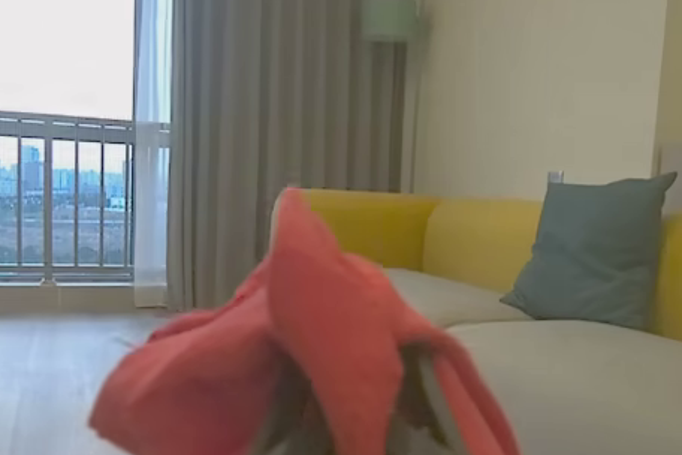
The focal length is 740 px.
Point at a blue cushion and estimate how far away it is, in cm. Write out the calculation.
Location: (585, 280)
Edges: (537, 234), (661, 256)
Size in the image = sqrt((661 - 537)**2 + (256 - 234)**2) = 126 px
Actual size ~ 37.0 cm
Depth = focal length * actual size / size in the image = 740 * 37.0 / 126 = 217.3 cm
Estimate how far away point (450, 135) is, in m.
3.70
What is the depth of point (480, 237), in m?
2.73
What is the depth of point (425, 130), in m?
3.95
